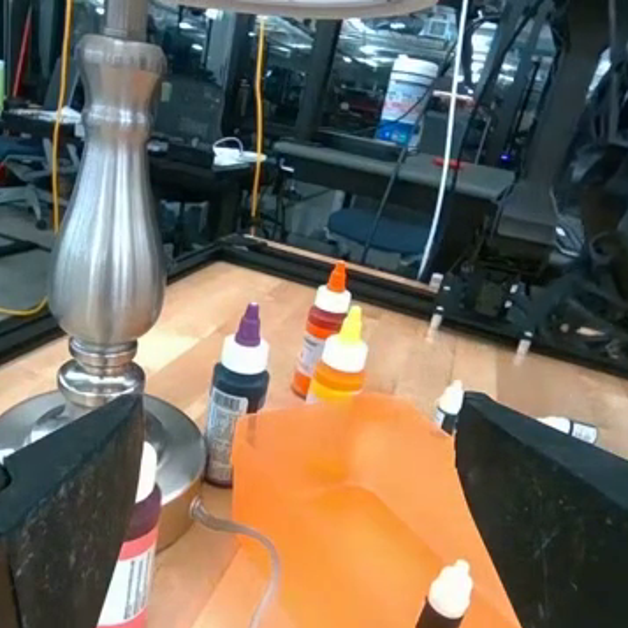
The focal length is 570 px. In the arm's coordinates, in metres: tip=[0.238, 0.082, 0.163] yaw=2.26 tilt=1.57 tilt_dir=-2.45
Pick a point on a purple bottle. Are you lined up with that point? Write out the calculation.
Purple bottle: at (240, 387)
Going straight down, the gripper lands: below the image
Offset right in the image ≈ 0.001 m
Offset up in the image ≈ 0.210 m
Image right, in the arm's axes = (cos(yaw), sin(yaw)) = (cos(2.26), sin(2.26)) = (-0.636, 0.772)
Image up, in the arm's axes = (-sin(yaw), cos(yaw)) = (-0.772, -0.636)
Move = offset right · image right + offset up · image up = 0.001 · (-0.636, 0.772) + 0.210 · (-0.772, -0.636) = (-0.163, -0.133) m
Target = tip + move = (0.238, 0.082) + (-0.163, -0.133) = (0.075, -0.051) m
Distance to move = √((-0.163)² + (-0.133)²) = 0.210 m
Lined up (within 0.02 m)? 0.210 ≥ 0.02, so no
